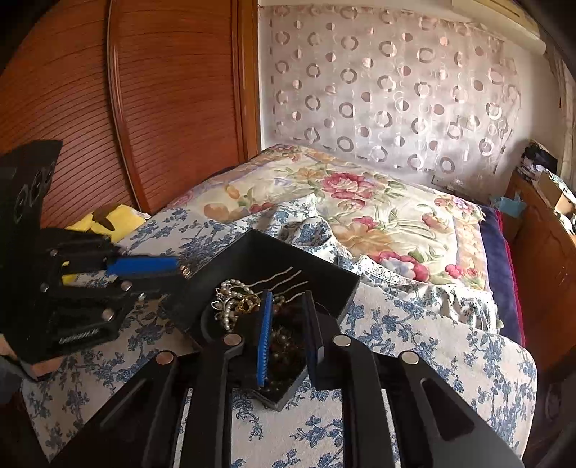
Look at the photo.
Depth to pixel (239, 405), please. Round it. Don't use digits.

fifteen centimetres

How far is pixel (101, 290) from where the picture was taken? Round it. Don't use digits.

ten centimetres

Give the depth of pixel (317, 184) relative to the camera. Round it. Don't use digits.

one hundred four centimetres

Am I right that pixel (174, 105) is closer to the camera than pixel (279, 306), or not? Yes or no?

no

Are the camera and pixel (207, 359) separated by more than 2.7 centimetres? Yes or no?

yes

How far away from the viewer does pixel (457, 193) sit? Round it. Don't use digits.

one hundred forty-eight centimetres

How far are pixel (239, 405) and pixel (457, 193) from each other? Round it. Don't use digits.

two hundred ten centimetres

